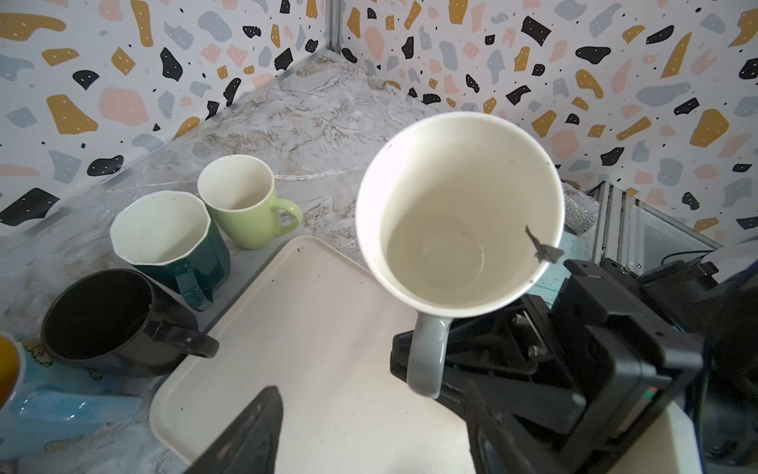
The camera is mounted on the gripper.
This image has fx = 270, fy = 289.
lateral correction for the teal mug at (167, 239) = Left: 22.8 centimetres
the black mug at (117, 326) distance (gripper tips) = 33.1 centimetres
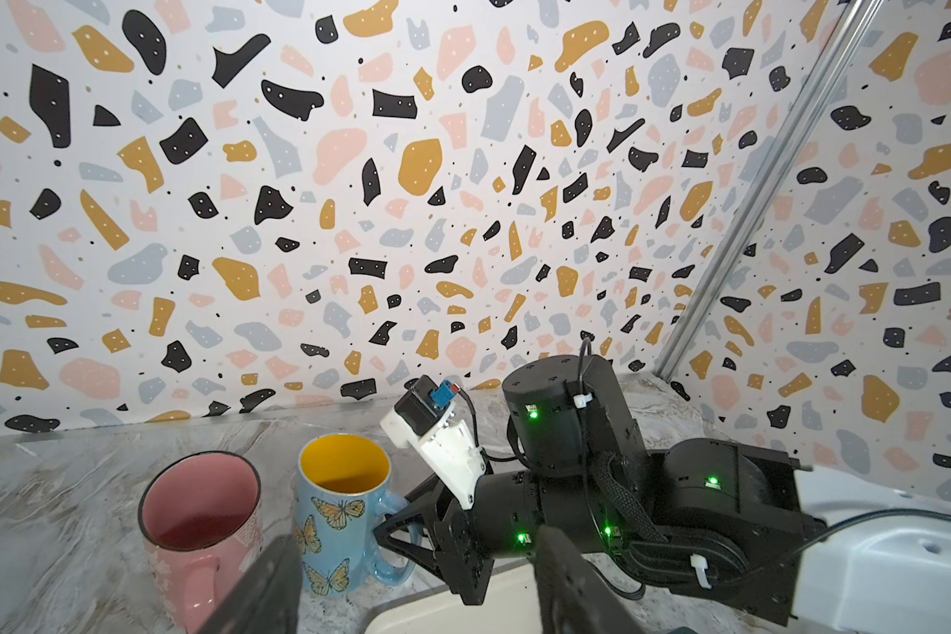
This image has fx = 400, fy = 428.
lateral correction for the pink mug = Left: 19.6 centimetres
